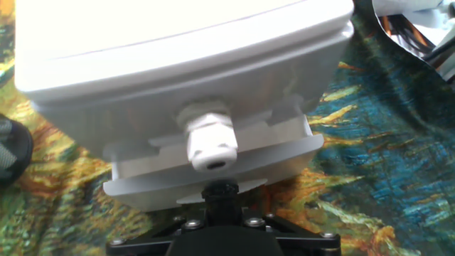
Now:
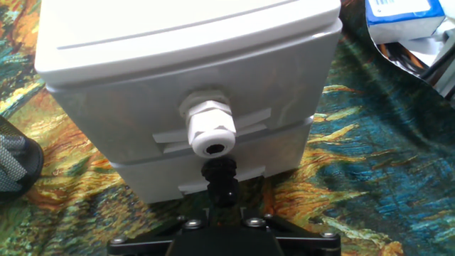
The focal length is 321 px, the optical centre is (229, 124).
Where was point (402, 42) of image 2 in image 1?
[406, 14]
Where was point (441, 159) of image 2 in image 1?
[438, 143]
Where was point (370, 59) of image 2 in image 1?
[372, 33]
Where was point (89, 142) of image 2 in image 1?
hidden
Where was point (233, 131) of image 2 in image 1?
[235, 146]
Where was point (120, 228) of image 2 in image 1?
[117, 215]
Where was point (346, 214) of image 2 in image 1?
[341, 199]
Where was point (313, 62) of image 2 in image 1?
[319, 67]
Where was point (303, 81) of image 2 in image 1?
[308, 84]
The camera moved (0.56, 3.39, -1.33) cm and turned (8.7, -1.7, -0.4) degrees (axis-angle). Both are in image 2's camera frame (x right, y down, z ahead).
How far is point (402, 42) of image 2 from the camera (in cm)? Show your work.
Match in image 1: (406, 14)
Lens distortion: small
Without the rotation = (406, 14) rotated by (-8.7, 1.7, 0.4) degrees = (412, 66)
Disparity in y = 66 - 42 = 24 px
Pixels from centre = 66 - 124 = -58 px
Depth = (focal length × move down - pixels from centre × move ahead) / disparity = (321 × 3.39 - (-58) × (-1.33)) / 24 = (1088.19 - 77.14) / 24 = 1011.05 / 24 = 42.1 cm
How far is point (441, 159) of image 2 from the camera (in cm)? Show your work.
Match in image 1: (438, 143)
Lens distortion: small
Without the rotation = (438, 143) rotated by (-8.7, 1.7, 0.4) degrees = (456, 195)
Disparity in y = 195 - 159 = 36 px
Pixels from centre = 195 - 124 = 71 px
Depth = (focal length × move down - pixels from centre × move ahead) / disparity = (321 × 3.39 - 71 × (-1.33)) / 36 = (1088.19 - (-94.43)) / 36 = 1182.62 / 36 = 32.9 cm
